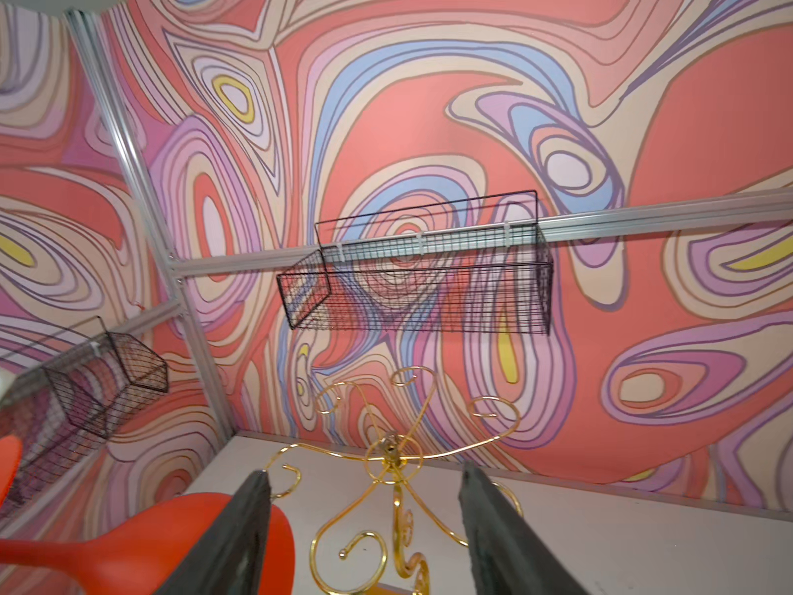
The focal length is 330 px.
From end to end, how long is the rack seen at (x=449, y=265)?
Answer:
about 17.7 in
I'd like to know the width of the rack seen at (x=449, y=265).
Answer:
about 9.0 in
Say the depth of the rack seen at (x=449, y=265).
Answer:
about 23.7 in
